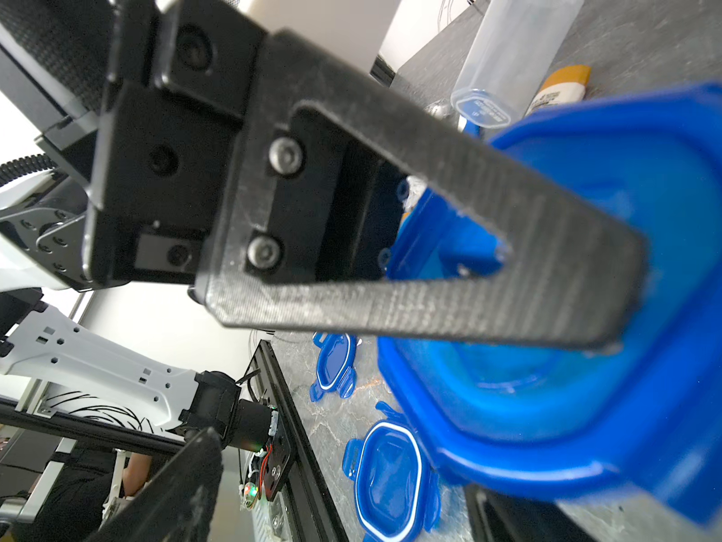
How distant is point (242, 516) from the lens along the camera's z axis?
0.442m

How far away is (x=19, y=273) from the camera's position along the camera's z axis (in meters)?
0.176

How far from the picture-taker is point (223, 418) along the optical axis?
413 millimetres

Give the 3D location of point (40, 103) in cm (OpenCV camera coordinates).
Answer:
(-13.8, -6.7, 12.1)

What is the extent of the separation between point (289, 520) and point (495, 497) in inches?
14.46

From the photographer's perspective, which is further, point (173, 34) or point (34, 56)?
point (34, 56)

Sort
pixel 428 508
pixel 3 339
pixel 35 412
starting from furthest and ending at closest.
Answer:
pixel 35 412 > pixel 3 339 > pixel 428 508

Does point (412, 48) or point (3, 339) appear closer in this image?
point (3, 339)

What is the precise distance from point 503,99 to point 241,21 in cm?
29.9

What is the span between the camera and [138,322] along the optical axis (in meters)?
0.648

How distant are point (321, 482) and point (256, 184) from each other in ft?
1.180

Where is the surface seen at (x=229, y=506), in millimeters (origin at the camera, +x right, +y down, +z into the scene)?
(-224, 371, 497)

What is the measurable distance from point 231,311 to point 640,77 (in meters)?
0.313

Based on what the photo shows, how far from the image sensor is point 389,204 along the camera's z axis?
92 millimetres

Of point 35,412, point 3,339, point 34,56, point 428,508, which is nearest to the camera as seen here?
point 34,56

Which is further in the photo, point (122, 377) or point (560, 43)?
point (122, 377)

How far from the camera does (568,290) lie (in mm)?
40

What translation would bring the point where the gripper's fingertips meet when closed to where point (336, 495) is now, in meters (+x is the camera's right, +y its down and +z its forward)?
(-0.019, 0.160, 0.208)

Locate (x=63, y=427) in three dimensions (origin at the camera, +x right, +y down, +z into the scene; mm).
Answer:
(-614, 301, 582)

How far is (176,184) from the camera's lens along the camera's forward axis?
6.9cm

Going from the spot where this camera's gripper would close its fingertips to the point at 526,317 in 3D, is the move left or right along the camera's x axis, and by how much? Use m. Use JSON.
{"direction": "right", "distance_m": 0.028}

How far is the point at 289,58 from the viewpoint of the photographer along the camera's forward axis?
0.199 feet

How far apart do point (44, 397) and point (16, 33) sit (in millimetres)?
779

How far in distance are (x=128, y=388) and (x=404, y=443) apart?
12.65 inches

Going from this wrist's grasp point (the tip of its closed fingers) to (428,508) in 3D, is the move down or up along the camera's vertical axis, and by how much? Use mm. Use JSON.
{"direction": "down", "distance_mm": 106}

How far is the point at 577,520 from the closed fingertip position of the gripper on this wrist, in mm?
144

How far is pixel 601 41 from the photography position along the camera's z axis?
0.272m
